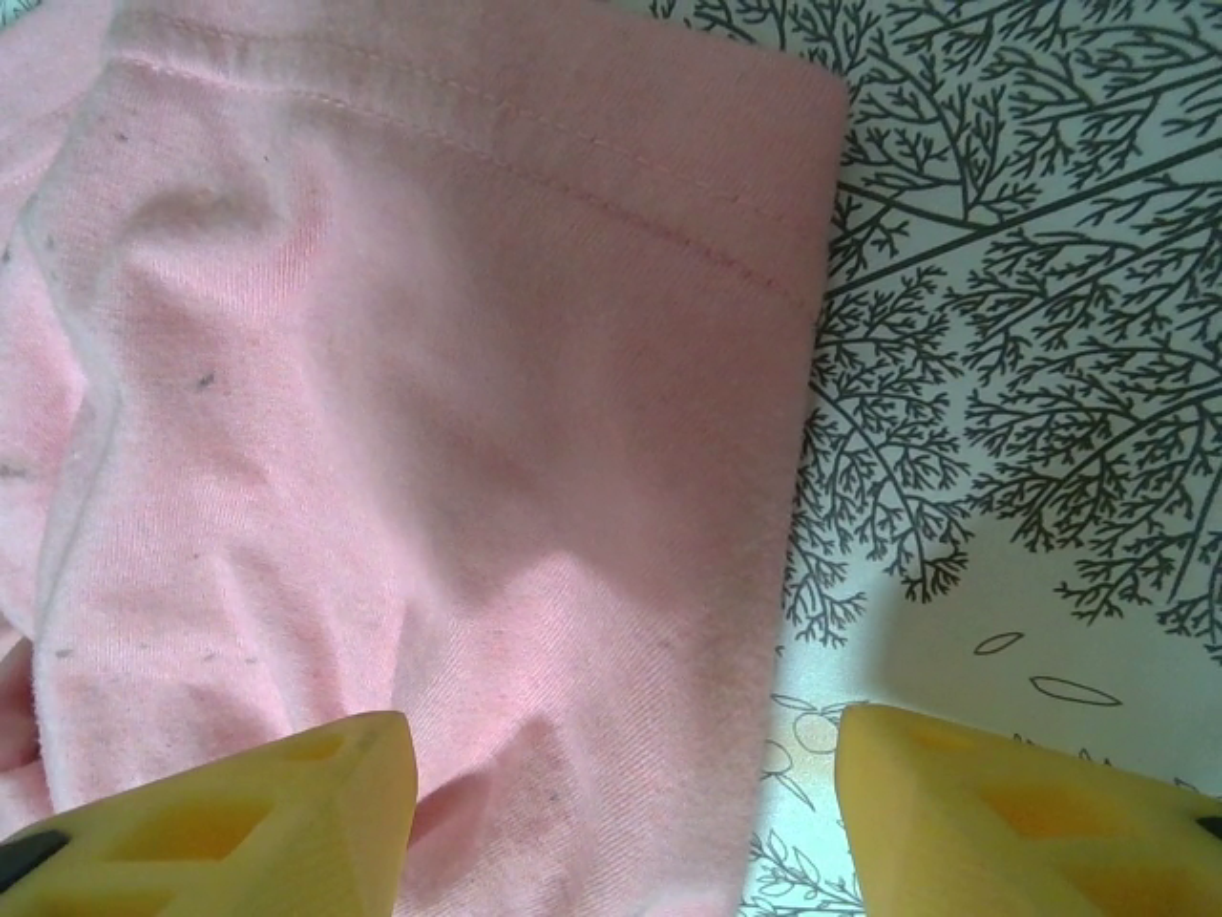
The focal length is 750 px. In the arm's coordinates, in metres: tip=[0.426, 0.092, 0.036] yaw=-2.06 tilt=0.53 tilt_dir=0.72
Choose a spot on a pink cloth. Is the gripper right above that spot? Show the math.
Pink cloth: at (409, 306)
Where the gripper would land: (669, 691)
Offset right in the picture ≈ -0.036 m
Offset up in the picture ≈ 0.052 m
Picture right, in the arm's axes = (cos(yaw), sin(yaw)) = (cos(-2.06), sin(-2.06)) = (-0.470, -0.883)
Picture up, in the arm's axes = (-sin(yaw), cos(yaw)) = (0.883, -0.470)
Move = offset right · picture right + offset up · picture up = -0.036 · (-0.470, -0.883) + 0.052 · (0.883, -0.470) = (0.063, 0.007) m
New position = tip + move = (0.426, 0.092) + (0.063, 0.007) = (0.489, 0.099) m
Distance to move = √(0.063² + 0.007²) = 0.063 m
Lined up (within 0.02 m)? 0.063 ≥ 0.02, so no
